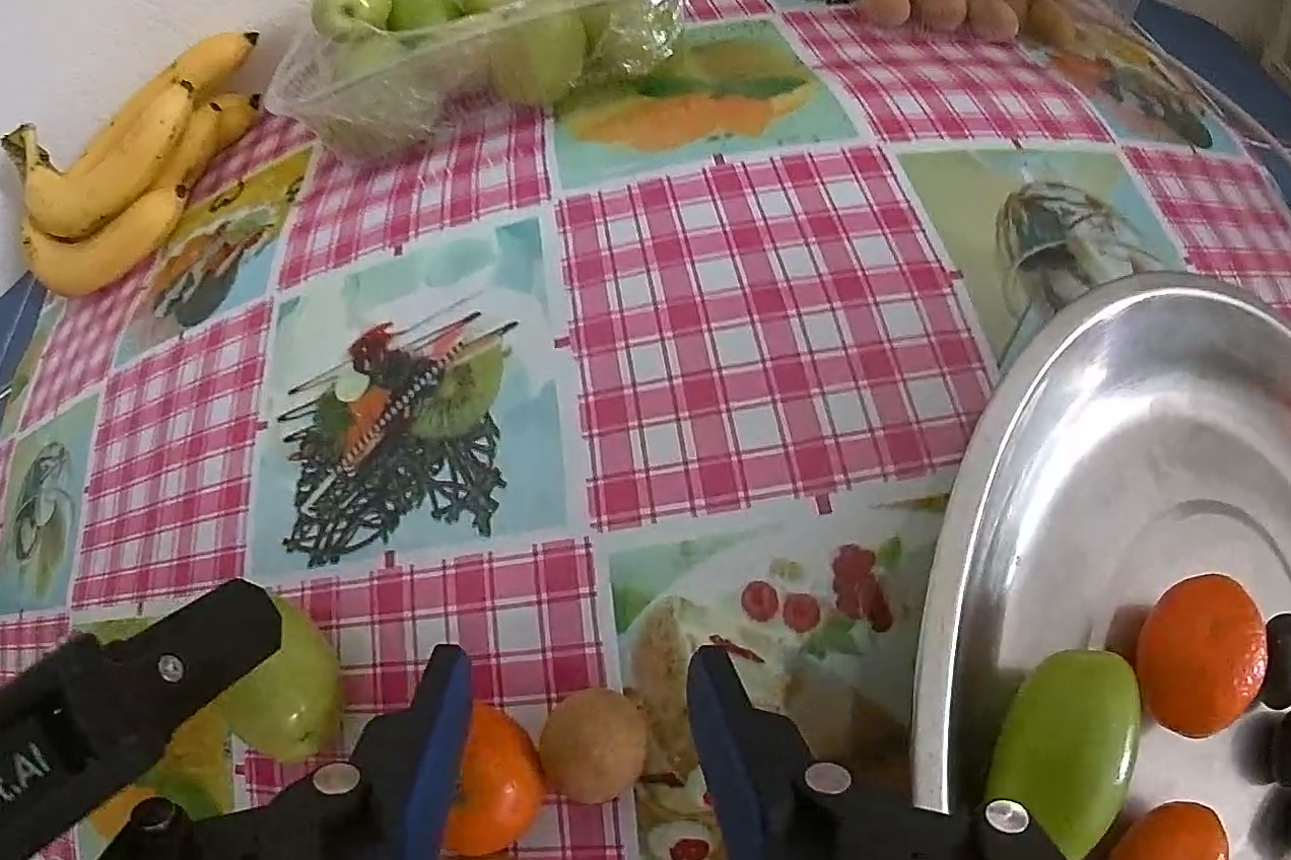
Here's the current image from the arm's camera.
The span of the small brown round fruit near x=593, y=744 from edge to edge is 2.5 cm.
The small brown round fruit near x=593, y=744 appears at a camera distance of 12.9 cm.
